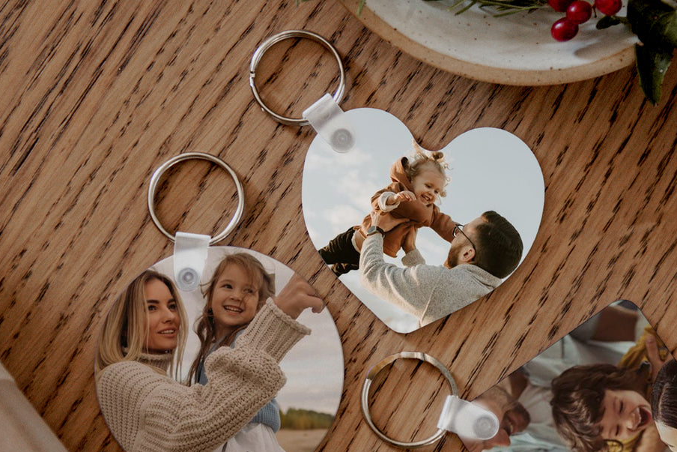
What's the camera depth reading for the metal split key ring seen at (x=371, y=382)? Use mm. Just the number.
267

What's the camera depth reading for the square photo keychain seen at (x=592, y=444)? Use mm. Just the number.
264

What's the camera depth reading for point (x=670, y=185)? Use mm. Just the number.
271

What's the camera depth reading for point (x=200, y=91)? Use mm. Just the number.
272

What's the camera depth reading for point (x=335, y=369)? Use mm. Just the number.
265

